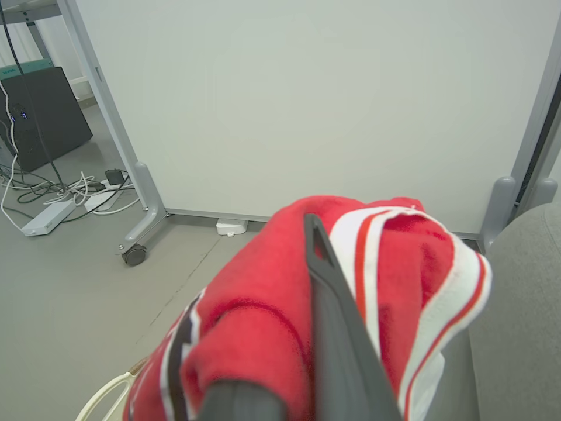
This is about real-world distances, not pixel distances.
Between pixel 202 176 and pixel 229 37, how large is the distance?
0.378 metres

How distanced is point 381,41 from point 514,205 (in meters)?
0.471

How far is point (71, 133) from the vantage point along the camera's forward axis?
6.133 feet

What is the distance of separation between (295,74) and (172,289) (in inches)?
23.94

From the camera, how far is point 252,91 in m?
0.641

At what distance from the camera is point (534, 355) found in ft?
0.807

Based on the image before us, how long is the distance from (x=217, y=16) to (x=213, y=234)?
0.600 meters

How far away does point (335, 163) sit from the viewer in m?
0.678

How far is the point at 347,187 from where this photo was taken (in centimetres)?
70.6

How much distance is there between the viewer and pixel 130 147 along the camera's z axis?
860 millimetres

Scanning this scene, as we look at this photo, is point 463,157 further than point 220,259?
No

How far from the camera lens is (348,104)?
1.935ft

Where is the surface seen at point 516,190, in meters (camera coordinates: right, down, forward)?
(0.519, -0.045, 0.579)

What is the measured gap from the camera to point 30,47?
1717 millimetres

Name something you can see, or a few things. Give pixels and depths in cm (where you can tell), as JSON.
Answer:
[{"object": "dark box", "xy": [42, 116], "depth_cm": 166.4}, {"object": "jersey", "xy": [259, 316]}]

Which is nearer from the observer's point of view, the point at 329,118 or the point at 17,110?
the point at 329,118

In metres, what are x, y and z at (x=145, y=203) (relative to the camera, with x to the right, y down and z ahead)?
(-0.438, -0.024, 0.953)

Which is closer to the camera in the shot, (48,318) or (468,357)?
(468,357)
